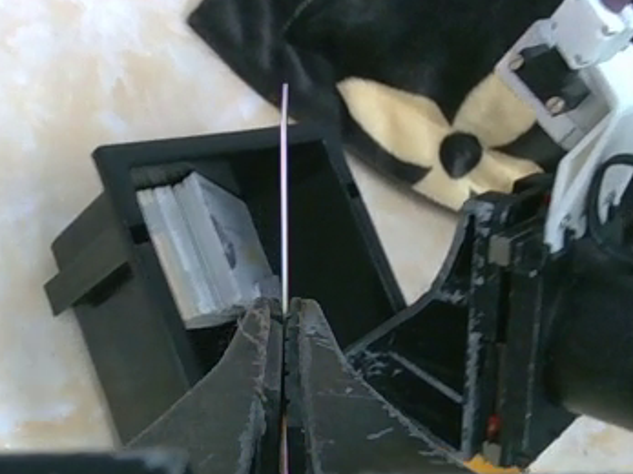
Comparing point (28,391) and point (608,354), the more distant object is point (28,391).
The camera sees point (378,174) at a depth of 47.9 centimetres.
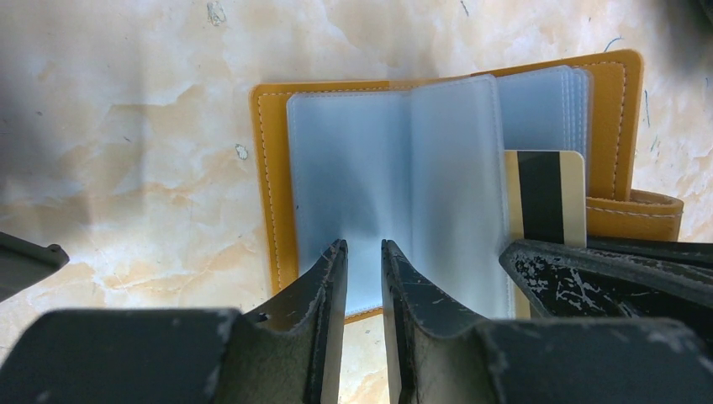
Comparing point (651,248) and point (232,30), the more distant object is point (232,30).
The camera sees point (679,291) at a depth of 7.9 centimetres.
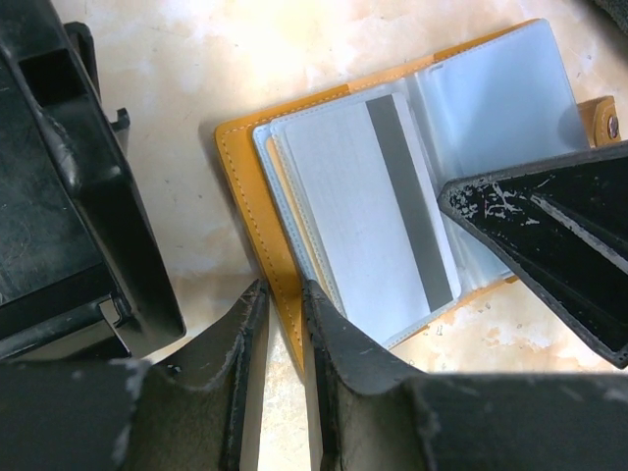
Comparing point (549,319) and point (104,102), the more distant object is point (549,319).
The camera sees point (25,212) at a depth of 12.1 centimetres.
